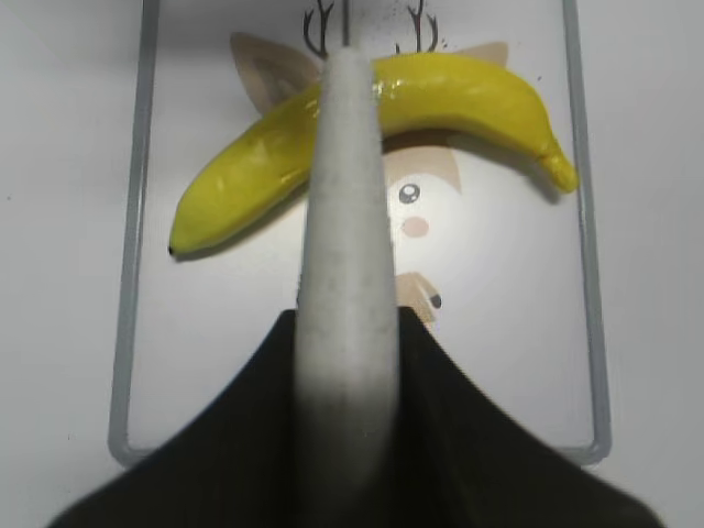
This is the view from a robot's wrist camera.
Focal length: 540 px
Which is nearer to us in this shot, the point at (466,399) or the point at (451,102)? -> The point at (466,399)
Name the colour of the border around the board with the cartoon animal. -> Grey
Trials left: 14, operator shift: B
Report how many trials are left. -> 14 trials
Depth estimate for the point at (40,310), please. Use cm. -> 25.2 centimeters
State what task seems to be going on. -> Possibly cutting or handling a banana
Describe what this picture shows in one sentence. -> A yellow banana lies across a white board with a grey border and a cartoon deer on it, with a long pale object and dark gripper parts in the foreground.
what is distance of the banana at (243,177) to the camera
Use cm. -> 22.7 centimeters
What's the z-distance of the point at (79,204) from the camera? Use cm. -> 26.0 centimeters
